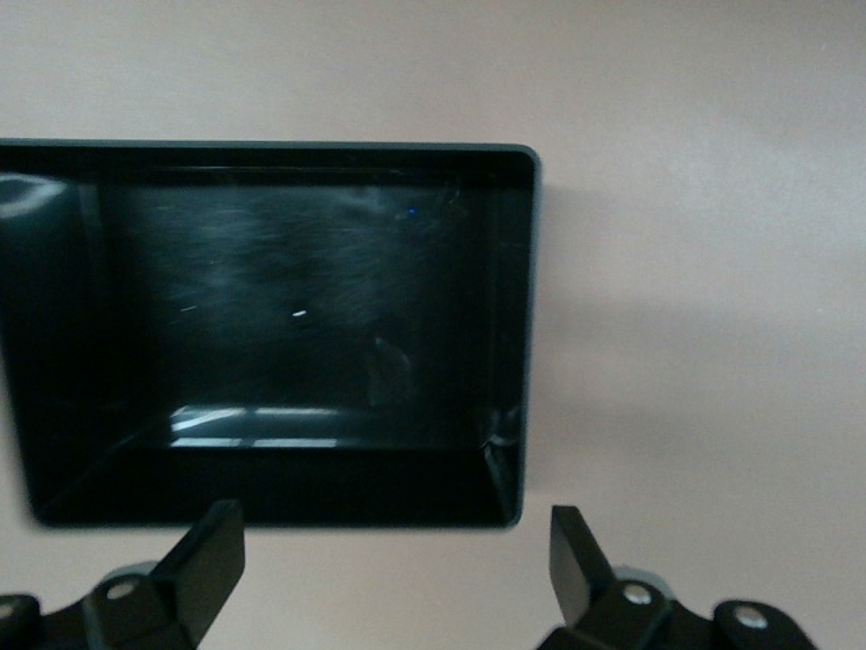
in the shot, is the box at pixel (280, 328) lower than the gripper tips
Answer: no
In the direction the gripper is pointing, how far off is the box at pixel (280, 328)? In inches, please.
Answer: 10.0 in
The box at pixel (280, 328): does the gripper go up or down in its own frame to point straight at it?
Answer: up
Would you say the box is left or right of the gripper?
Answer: left
